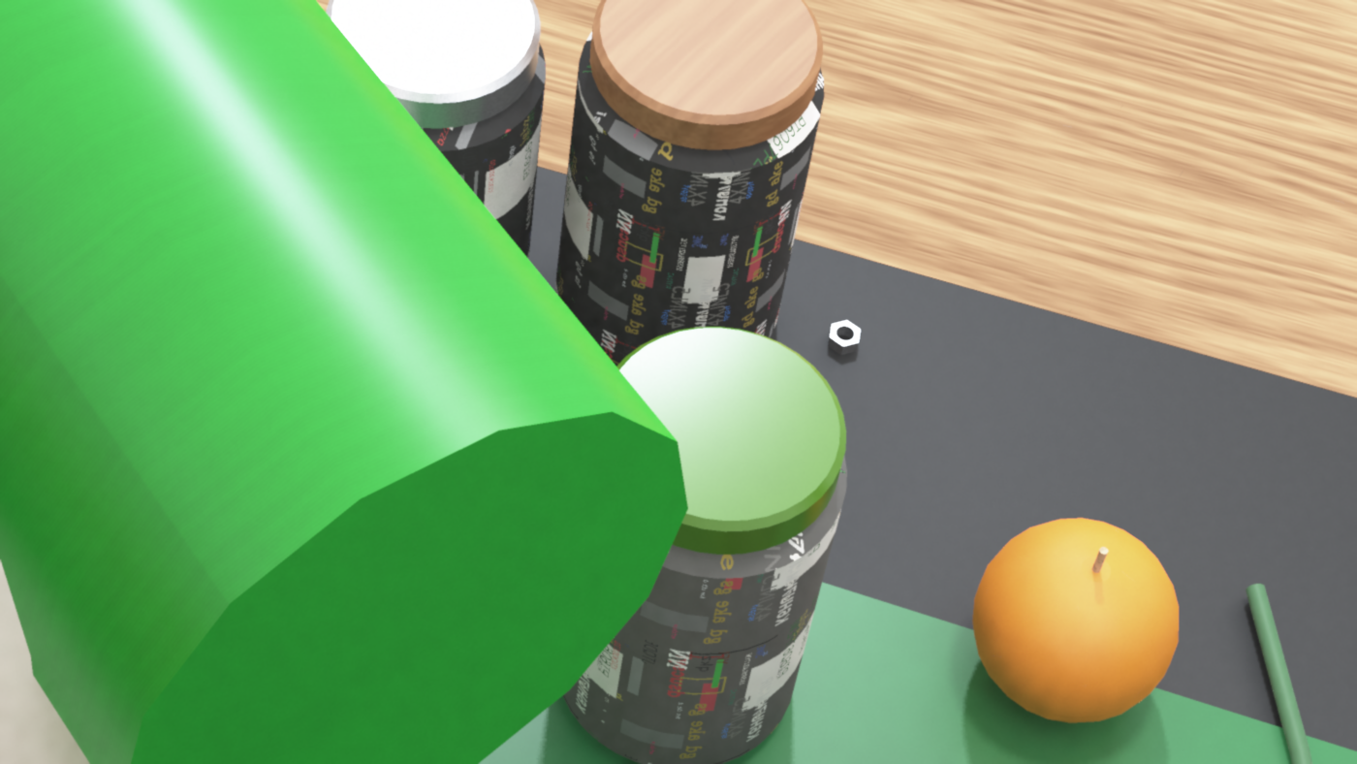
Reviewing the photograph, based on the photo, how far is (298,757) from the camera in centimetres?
39.2

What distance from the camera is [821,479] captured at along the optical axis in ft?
2.415

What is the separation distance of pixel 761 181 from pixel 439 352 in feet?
1.563

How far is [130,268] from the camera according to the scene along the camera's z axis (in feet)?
1.219

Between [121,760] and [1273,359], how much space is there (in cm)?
171.3

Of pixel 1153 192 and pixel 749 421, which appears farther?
pixel 1153 192

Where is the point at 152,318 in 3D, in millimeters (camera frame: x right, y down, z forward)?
(-69, -8, 368)

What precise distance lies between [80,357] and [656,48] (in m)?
0.471

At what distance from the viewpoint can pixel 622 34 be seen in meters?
0.827

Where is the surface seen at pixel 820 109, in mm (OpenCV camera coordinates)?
(43, -82, 844)

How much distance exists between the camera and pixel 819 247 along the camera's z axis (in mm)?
956

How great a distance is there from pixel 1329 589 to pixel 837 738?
0.172 metres

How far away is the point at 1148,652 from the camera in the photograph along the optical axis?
817mm

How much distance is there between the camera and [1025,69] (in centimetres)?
215.0

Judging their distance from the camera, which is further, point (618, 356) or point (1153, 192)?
point (1153, 192)

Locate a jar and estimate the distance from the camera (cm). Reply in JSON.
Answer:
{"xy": [726, 551], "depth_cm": 73.3}

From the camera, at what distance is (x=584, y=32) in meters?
2.127
